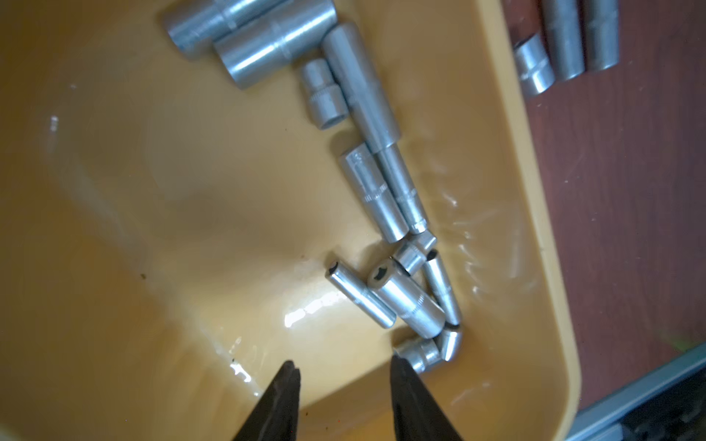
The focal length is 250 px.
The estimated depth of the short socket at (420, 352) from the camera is 154 mm.
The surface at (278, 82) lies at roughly 114 mm from the camera.
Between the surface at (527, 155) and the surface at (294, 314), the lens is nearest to the surface at (527, 155).
